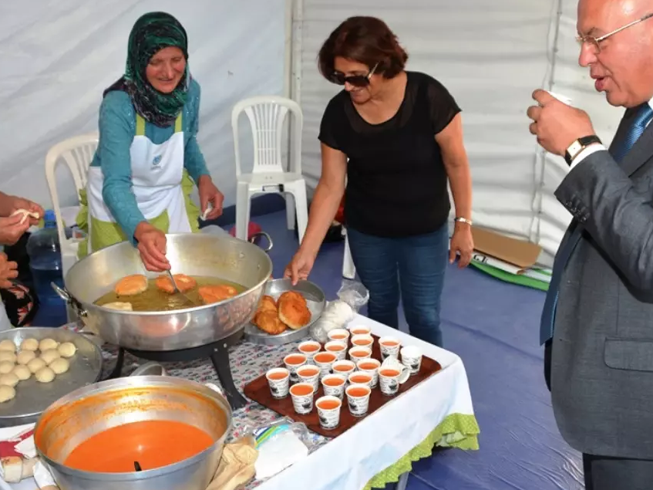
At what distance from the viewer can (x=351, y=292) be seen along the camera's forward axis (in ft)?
7.88

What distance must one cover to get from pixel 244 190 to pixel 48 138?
137 centimetres

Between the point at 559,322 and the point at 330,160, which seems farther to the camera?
the point at 330,160

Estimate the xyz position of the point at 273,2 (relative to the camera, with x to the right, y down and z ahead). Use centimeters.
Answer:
(-44, -203, 569)

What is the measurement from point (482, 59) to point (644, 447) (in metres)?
3.82

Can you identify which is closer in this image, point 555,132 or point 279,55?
point 555,132

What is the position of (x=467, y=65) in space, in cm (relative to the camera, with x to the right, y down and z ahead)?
(103, -130, 491)

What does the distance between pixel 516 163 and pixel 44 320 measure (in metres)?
3.29

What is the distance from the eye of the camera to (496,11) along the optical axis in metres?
4.66

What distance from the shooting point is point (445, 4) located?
493cm

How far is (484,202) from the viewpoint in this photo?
507 cm

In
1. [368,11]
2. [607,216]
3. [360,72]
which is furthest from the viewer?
[368,11]

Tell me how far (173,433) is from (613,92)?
1.21 m

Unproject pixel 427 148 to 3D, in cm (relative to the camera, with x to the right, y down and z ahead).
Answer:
(38, -36, 254)

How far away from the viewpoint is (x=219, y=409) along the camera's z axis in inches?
57.4

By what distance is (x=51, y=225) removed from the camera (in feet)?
14.8

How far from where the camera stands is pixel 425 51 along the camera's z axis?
5.13 m

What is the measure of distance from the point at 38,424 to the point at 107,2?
3932mm

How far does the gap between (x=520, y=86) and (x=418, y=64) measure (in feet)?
3.00

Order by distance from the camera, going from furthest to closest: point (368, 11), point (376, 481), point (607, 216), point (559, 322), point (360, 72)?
point (368, 11), point (360, 72), point (376, 481), point (559, 322), point (607, 216)

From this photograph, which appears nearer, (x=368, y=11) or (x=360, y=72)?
(x=360, y=72)

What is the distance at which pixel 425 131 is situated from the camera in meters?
2.50

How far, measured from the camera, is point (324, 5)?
570 centimetres
